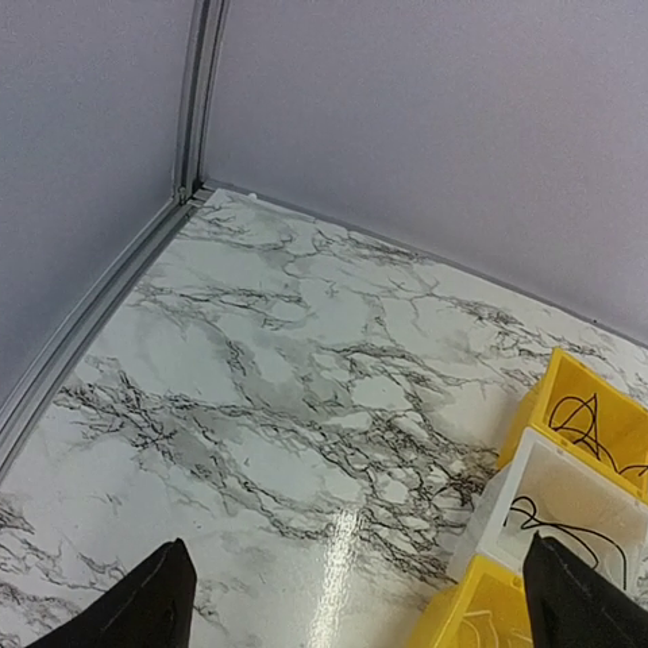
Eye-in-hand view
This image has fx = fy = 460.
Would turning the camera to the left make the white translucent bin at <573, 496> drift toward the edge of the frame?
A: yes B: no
A
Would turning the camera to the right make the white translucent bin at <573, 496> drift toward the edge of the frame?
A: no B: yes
A
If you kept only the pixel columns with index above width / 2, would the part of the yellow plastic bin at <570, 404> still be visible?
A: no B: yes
B
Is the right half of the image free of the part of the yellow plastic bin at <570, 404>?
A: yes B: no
B
